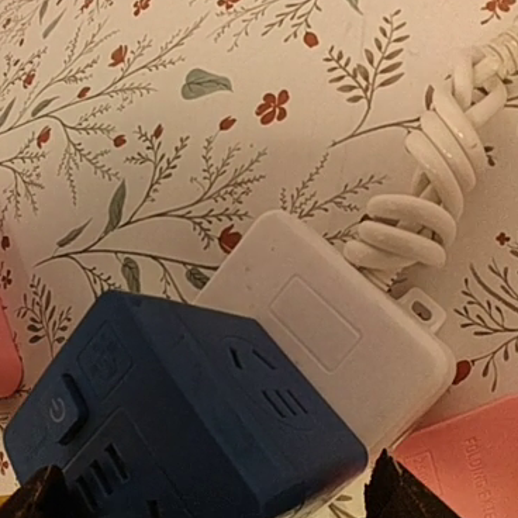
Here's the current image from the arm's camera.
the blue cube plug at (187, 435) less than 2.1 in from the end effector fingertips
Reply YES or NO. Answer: YES
